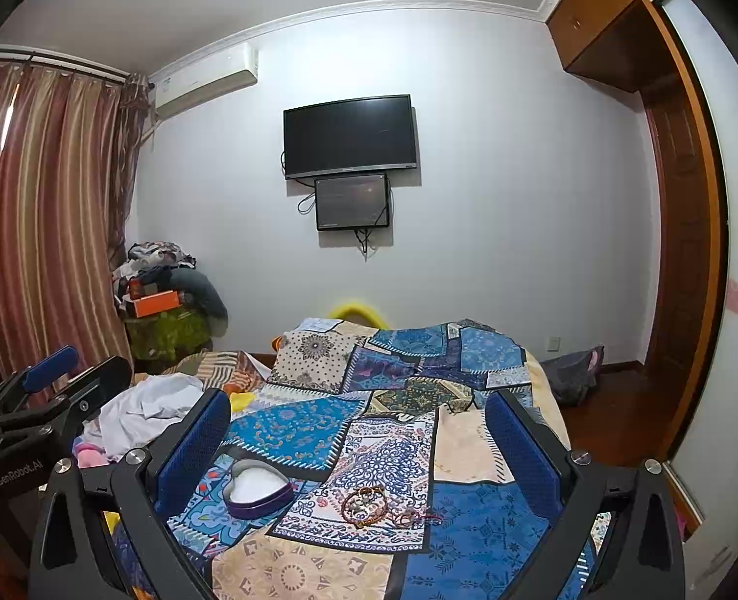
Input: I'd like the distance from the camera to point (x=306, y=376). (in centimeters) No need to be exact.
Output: Roughly 81 centimeters from the viewpoint.
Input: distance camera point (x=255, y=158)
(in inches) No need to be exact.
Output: Looks like 64 inches.
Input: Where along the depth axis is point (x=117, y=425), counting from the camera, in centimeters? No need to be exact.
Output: Approximately 63 centimeters.
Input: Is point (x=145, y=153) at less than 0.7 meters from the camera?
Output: no
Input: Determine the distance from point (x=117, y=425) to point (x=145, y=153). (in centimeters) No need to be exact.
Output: Straight line: 213 centimeters.
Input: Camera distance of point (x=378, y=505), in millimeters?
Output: Around 307 millimeters.
